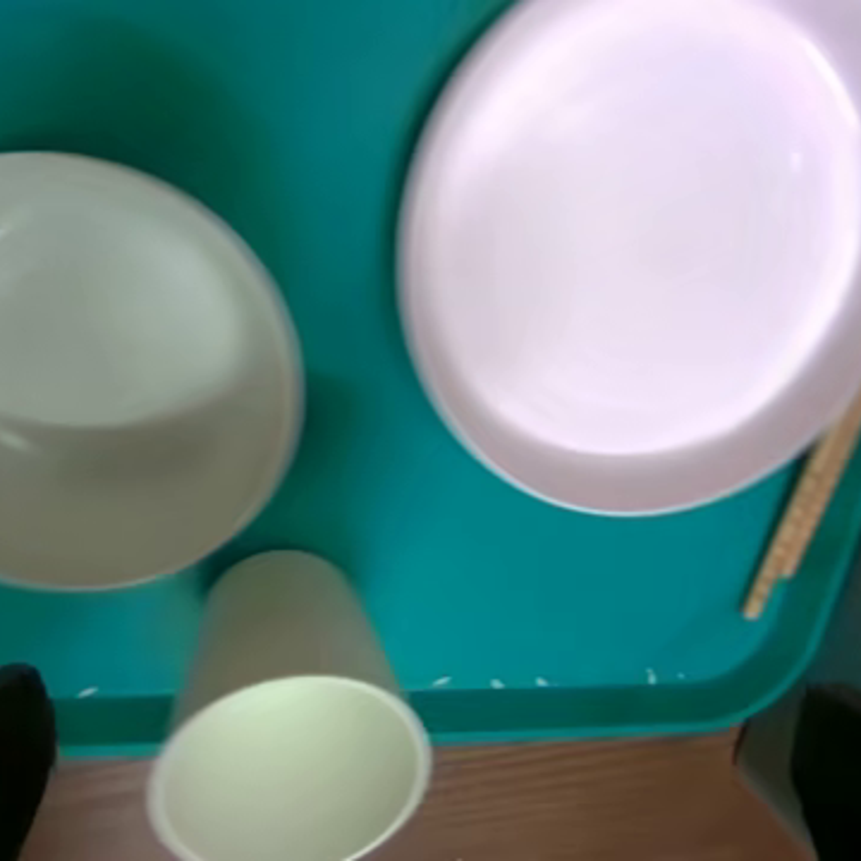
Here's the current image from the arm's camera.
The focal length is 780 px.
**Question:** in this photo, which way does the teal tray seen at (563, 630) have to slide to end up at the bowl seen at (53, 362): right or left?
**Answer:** left

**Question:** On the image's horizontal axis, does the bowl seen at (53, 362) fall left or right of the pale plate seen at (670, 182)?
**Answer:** left

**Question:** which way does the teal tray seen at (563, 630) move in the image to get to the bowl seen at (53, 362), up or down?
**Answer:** up

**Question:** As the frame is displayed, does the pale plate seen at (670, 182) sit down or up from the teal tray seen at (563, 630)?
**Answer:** up

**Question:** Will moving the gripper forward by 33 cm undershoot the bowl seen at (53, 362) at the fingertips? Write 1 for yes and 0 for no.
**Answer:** 0

